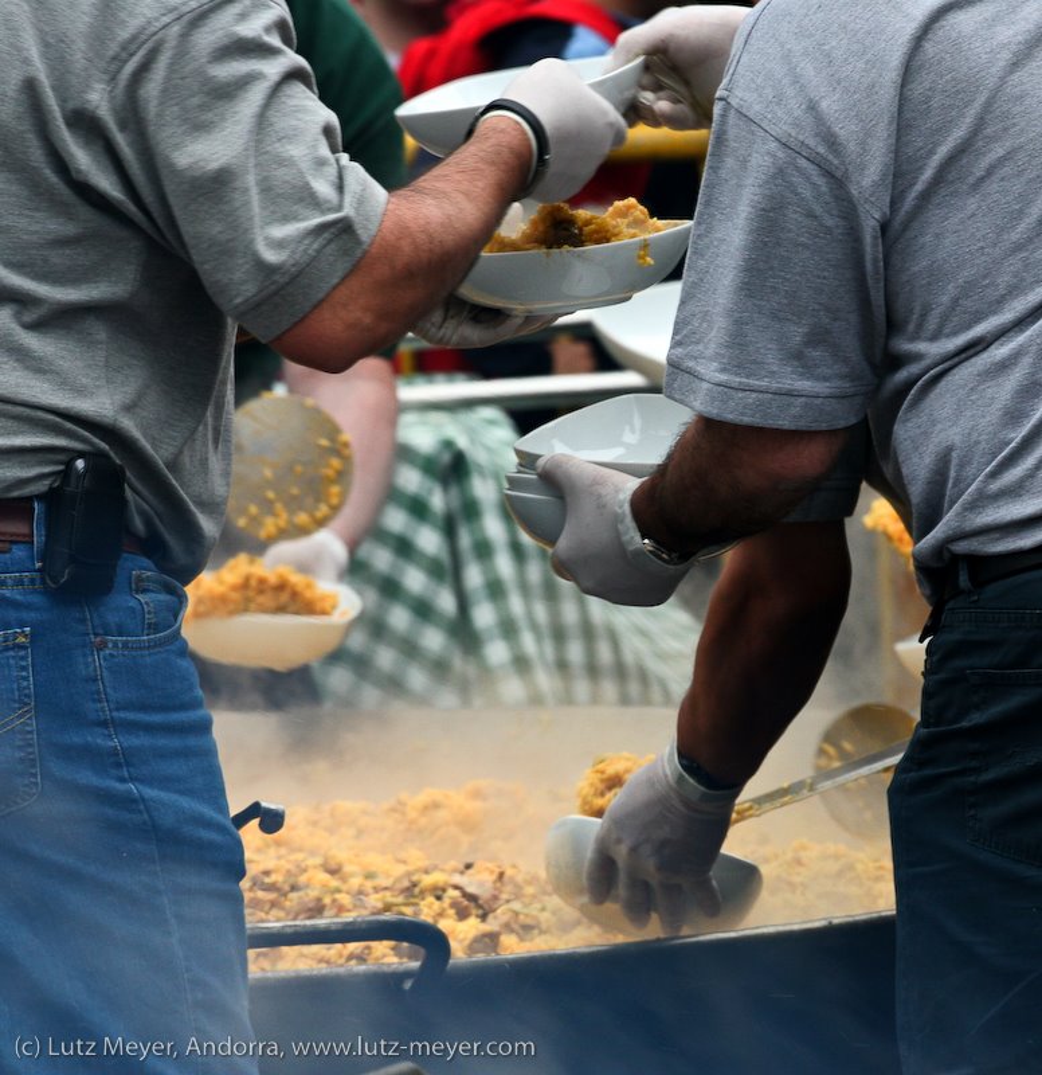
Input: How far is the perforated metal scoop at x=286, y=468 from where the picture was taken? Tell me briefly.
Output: That's 2.87 m.
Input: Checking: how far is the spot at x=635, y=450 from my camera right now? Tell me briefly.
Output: Around 2.15 m.
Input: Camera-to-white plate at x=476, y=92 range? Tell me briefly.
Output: 2.05 m from the camera.
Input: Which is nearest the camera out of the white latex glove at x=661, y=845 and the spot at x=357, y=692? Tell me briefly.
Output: The white latex glove at x=661, y=845 is closest.
